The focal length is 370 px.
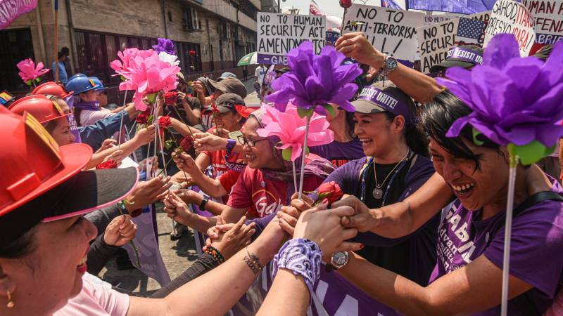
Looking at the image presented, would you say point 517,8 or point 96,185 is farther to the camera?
point 517,8

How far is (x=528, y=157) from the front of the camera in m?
0.89

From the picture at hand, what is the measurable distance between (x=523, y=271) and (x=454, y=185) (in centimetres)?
39

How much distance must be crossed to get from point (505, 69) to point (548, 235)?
62cm

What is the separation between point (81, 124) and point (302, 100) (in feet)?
15.3

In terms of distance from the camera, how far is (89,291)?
138 centimetres

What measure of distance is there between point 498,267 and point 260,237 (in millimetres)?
982

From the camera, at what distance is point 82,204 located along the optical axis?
1055mm

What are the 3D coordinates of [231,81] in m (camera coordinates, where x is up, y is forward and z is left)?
(1.13, 5.41, 0.73)

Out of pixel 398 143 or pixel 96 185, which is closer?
pixel 96 185

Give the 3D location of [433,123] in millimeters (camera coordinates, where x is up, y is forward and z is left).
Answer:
(134, 1450, -596)

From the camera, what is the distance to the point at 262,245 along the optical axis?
174cm

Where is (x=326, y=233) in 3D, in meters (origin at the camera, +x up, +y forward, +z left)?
(-0.31, 1.50, -0.18)

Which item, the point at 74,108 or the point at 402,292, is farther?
the point at 74,108

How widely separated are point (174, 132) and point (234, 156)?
6.78 ft

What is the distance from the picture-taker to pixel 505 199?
139cm

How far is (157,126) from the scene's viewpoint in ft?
10.1

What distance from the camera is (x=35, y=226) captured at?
989 mm

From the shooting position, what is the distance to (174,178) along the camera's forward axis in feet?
12.3

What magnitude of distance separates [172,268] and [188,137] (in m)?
1.71

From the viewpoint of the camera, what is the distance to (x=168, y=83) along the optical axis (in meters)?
3.09

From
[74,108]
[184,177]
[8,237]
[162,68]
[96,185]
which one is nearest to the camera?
[8,237]

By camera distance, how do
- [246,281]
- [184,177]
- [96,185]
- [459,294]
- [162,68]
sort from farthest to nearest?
[184,177] → [162,68] → [246,281] → [459,294] → [96,185]
